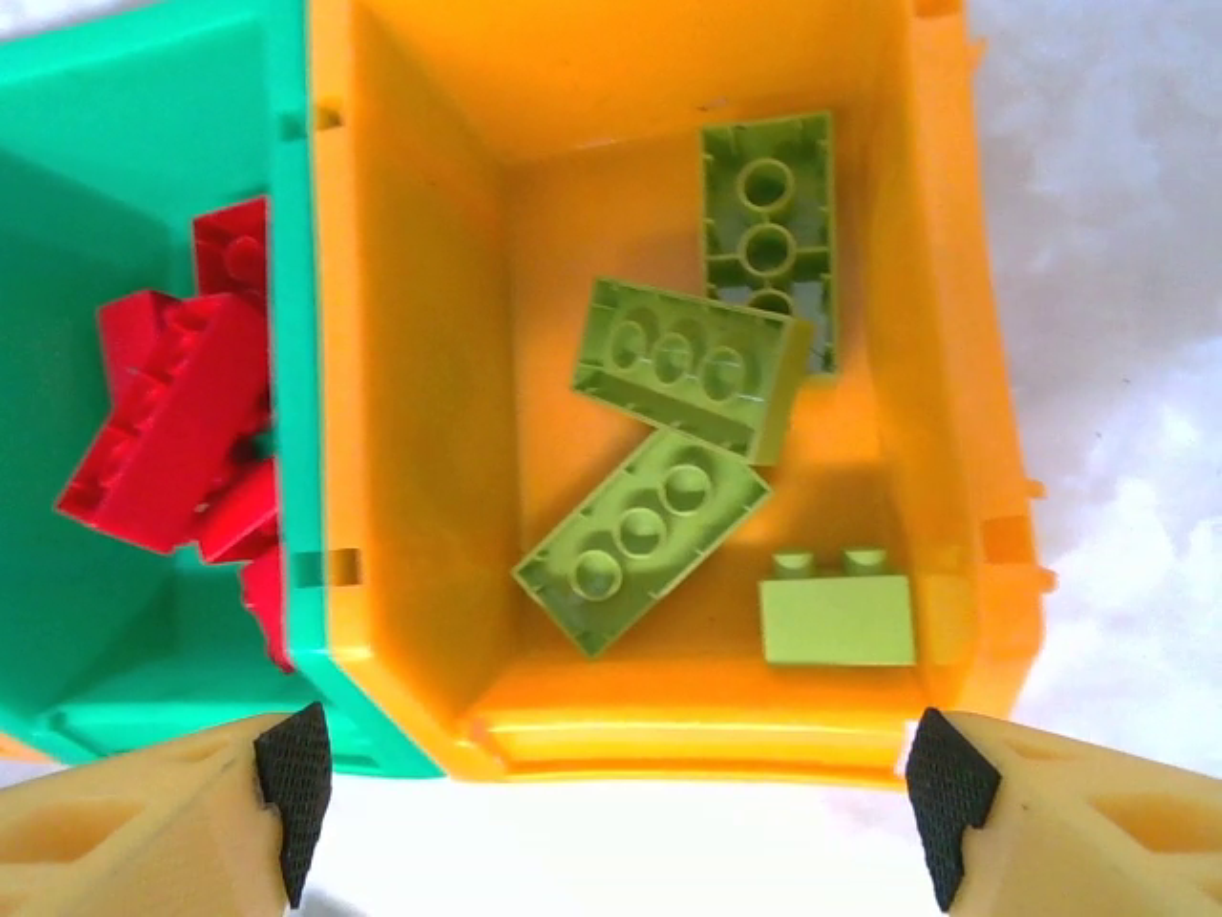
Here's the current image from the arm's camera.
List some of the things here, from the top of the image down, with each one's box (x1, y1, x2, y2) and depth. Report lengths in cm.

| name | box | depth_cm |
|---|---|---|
| orange plastic bin | [313, 0, 1050, 787] | 20.2 |
| teal plastic bin | [0, 0, 437, 776] | 19.0 |
| green toy brick | [703, 113, 838, 374] | 18.1 |
| red toy brick | [193, 197, 267, 300] | 21.9 |
| green toy brick | [573, 279, 813, 464] | 17.2 |
| red toy brick | [97, 290, 179, 403] | 21.4 |
| red toy brick | [57, 294, 269, 552] | 17.9 |
| green toy brick | [514, 432, 771, 657] | 19.4 |
| red toy brick | [197, 458, 279, 564] | 18.5 |
| red toy brick | [239, 544, 294, 672] | 19.8 |
| green toy brick | [760, 550, 916, 667] | 16.1 |

